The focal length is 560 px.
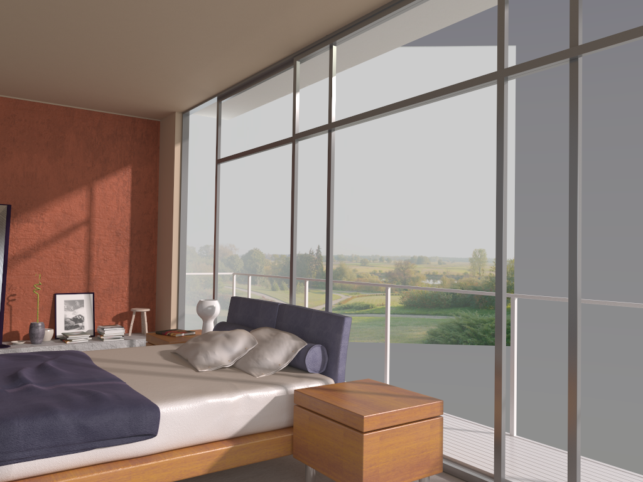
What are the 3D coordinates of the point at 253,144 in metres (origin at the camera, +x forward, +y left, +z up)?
(24.28, 2.97, 4.23)

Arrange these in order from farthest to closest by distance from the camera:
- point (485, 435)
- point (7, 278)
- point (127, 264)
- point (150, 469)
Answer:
point (127, 264)
point (7, 278)
point (485, 435)
point (150, 469)

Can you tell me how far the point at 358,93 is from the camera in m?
24.0

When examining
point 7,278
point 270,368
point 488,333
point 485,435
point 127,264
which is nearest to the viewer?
point 270,368

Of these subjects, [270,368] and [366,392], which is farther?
[270,368]

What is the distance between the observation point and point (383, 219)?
23.8 m

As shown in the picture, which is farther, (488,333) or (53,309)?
(488,333)

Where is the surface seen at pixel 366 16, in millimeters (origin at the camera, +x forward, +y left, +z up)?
(4189, -338, 1693)

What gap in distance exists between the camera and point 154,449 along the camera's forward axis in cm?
282

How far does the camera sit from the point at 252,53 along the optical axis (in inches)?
199

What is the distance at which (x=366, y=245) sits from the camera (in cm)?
2381

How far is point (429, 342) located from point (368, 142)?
29.1 feet

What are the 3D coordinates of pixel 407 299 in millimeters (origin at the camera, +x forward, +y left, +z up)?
(23623, -3636, -2491)

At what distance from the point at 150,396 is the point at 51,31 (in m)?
3.32

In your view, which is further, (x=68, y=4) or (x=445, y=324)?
(x=445, y=324)

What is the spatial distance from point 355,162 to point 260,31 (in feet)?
64.3

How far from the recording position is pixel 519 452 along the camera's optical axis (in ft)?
11.9

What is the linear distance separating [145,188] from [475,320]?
1863 cm

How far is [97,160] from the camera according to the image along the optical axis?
23.4ft

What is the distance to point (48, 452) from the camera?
2.52m

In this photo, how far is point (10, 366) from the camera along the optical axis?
3.55 meters

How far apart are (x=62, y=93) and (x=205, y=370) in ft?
14.4

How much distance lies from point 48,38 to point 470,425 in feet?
15.4
